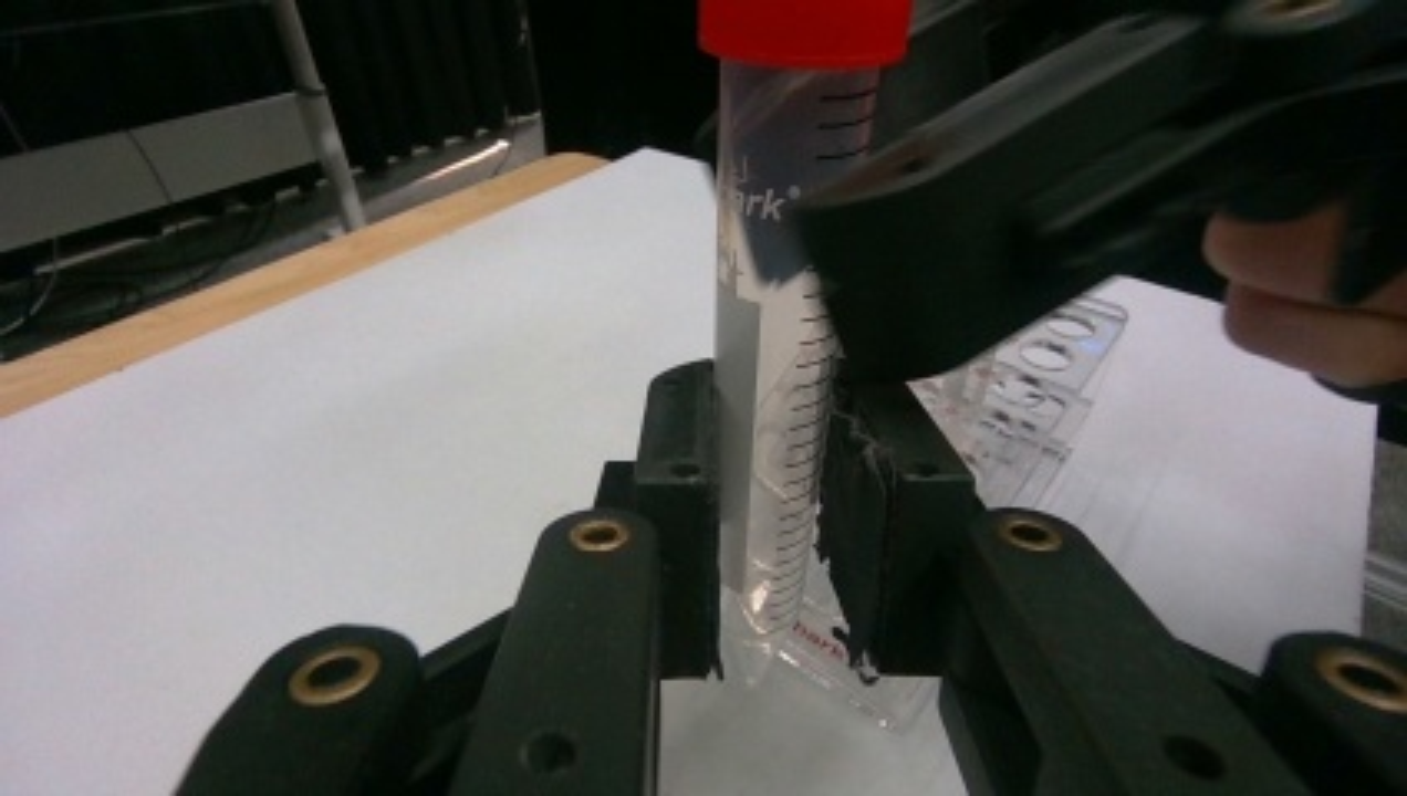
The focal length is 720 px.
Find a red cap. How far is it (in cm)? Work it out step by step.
Location: (804, 34)
Opposite edges: (701, 34), (904, 34)
Size in pixels = 904 − 701 = 203 px
True size ≈ 1.9 cm
Depth = focal length × true size ÷ size in pixels = 720 × 1.9 ÷ 203 = 6.7 cm
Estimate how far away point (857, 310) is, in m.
0.076
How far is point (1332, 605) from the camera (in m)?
0.248
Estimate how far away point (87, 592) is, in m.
0.255
